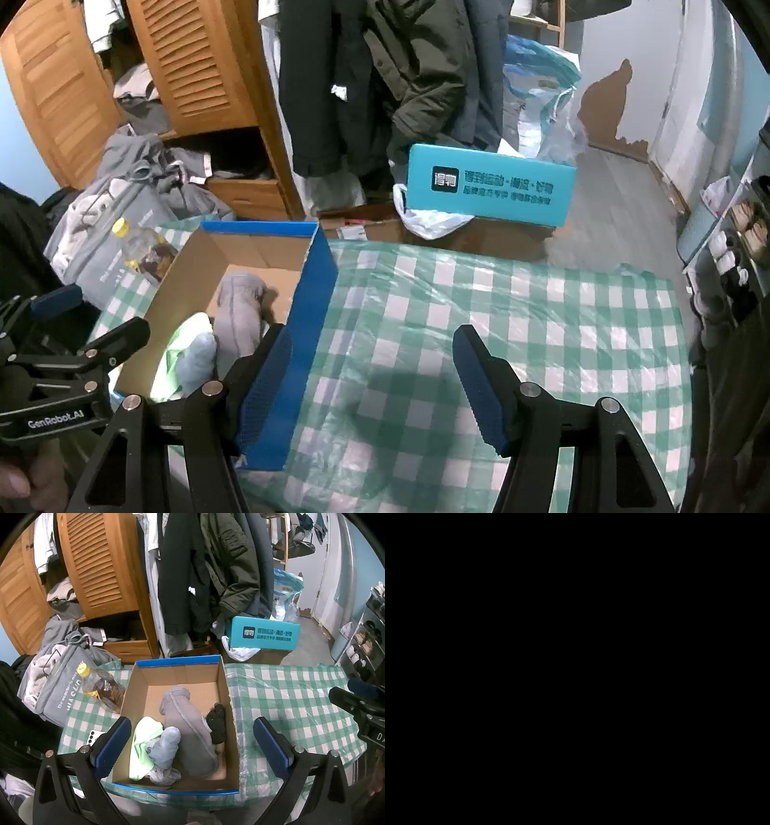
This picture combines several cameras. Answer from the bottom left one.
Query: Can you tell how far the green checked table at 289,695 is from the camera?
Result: about 39.9 centimeters
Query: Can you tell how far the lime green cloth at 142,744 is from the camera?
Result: about 29.1 centimeters
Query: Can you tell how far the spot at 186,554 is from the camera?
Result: about 41.9 centimeters
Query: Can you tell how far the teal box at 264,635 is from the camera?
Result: about 56.0 centimeters
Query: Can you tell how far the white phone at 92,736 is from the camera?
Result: about 34.5 centimeters
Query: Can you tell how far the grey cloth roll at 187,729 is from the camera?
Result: about 28.9 centimeters
